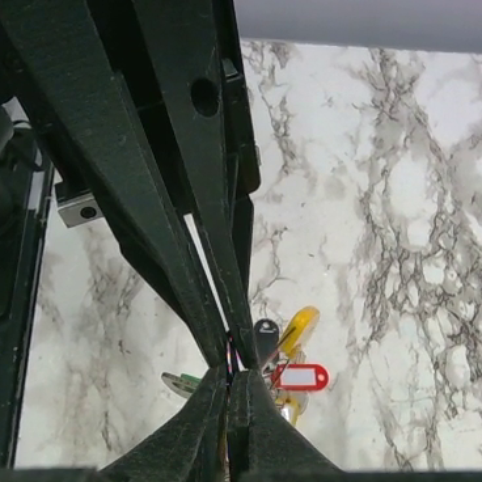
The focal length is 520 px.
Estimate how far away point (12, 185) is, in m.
0.472
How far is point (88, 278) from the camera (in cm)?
45.2
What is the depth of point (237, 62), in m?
0.169
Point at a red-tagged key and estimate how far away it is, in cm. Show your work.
Pixel: (308, 377)
Edges: (278, 377), (328, 377)
Size in pixels = 328 - 278 = 50 px
True size ≈ 4.3 cm
Depth = focal length * true size / size in pixels = 520 * 4.3 / 50 = 44.7 cm
